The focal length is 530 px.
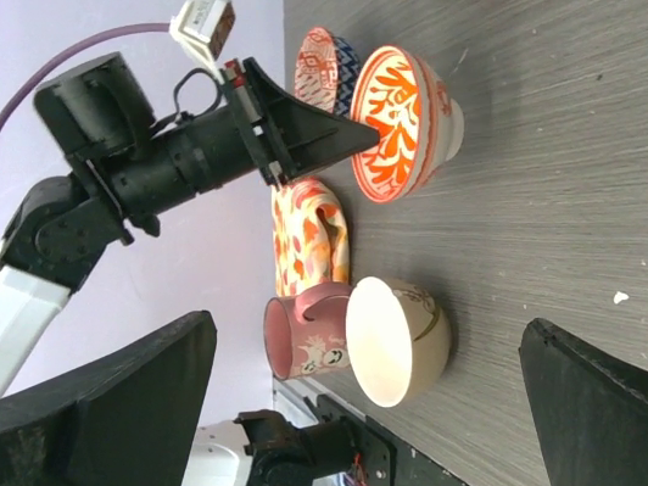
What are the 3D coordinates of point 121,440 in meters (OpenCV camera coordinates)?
(-0.036, 0.036, 0.097)

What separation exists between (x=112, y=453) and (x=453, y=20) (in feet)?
1.463

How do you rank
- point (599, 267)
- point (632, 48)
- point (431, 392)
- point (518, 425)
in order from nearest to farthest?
point (632, 48) → point (599, 267) → point (518, 425) → point (431, 392)

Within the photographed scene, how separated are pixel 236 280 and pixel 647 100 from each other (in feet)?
2.336

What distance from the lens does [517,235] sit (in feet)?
1.277

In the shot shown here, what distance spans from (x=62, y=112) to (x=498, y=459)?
42.0 centimetres

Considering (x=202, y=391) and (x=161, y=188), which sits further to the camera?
(x=161, y=188)

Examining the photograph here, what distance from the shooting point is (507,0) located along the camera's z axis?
388 millimetres

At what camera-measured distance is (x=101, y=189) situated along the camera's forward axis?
0.402m

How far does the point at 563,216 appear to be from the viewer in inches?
13.69

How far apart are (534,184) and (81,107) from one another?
32.2 centimetres

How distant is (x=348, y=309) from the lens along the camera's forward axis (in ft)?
1.678

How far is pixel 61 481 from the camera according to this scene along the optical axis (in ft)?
0.263

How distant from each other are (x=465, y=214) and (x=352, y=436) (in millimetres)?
336

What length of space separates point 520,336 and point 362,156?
197mm

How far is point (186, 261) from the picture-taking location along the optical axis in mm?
866

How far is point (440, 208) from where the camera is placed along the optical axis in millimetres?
477

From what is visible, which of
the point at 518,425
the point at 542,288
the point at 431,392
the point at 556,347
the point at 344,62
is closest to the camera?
the point at 556,347

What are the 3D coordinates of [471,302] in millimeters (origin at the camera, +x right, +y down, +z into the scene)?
(128, 51, 441)

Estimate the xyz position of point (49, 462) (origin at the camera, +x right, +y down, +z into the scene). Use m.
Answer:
(-0.039, 0.031, 0.077)

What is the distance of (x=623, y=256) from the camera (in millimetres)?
307

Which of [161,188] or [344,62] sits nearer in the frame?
[161,188]

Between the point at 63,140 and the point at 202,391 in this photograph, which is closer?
the point at 202,391
